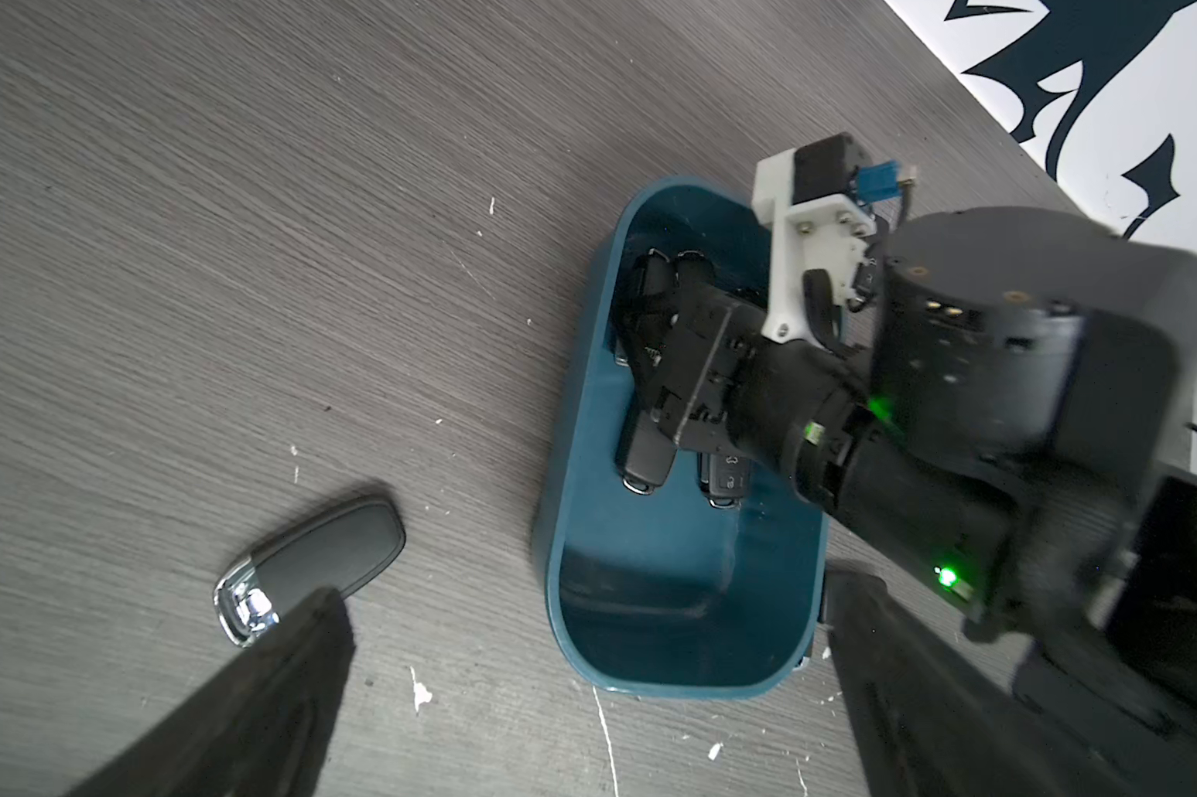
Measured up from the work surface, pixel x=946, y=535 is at 187 mm.
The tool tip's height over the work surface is 201 mm.
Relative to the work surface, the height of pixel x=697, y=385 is 109 mm.
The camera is 294 mm above the work surface.
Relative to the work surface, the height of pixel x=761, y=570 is 31 mm.
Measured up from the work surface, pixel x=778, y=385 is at 132 mm.
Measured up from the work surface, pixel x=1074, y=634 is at 216 mm.
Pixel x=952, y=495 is 189 mm above the work surface.
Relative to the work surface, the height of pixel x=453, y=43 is 0 mm.
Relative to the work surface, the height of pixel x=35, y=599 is 0 mm.
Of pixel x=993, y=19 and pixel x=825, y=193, pixel x=825, y=193 is higher.
